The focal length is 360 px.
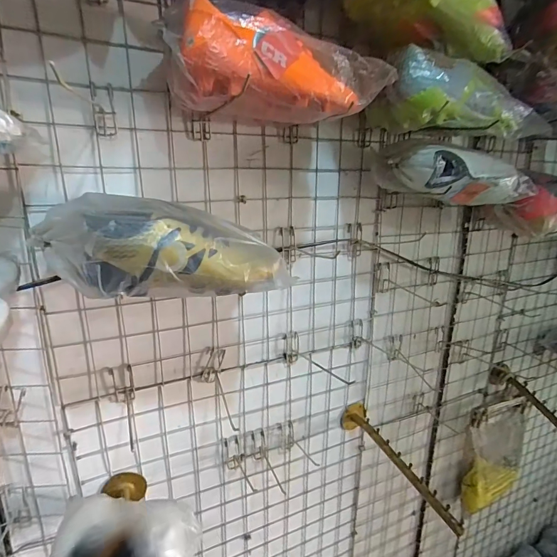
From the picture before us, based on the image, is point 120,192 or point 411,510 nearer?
point 120,192

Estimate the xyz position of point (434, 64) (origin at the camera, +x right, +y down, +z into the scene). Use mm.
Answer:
(217, -298, 509)

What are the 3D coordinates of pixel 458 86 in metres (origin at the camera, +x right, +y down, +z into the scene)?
(0.255, -0.272, 0.518)

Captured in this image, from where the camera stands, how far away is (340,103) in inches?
17.75

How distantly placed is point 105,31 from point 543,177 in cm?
75.4

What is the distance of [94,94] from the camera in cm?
49.3

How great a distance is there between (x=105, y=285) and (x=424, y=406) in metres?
0.855

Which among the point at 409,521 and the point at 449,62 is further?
the point at 409,521

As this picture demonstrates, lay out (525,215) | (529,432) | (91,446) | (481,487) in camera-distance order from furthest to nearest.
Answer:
(529,432)
(481,487)
(525,215)
(91,446)

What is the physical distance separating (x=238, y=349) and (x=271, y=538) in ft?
1.640

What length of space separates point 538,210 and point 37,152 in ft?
2.701

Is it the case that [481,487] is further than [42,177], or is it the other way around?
[481,487]

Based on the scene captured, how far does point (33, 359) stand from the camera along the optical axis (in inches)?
21.31

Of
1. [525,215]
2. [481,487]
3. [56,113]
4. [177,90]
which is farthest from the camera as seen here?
[481,487]

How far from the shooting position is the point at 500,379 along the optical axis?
1029 millimetres

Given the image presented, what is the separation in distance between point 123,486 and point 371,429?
509 mm

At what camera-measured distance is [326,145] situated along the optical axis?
652 millimetres

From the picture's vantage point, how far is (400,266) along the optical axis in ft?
2.597

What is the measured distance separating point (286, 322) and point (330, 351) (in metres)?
0.135

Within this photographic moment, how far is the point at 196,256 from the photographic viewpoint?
0.427 m

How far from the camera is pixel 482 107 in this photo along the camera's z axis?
1.759 ft

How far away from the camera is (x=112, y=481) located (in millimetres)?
639

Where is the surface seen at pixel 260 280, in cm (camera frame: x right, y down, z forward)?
(-2.3, 0.3, 45.9)
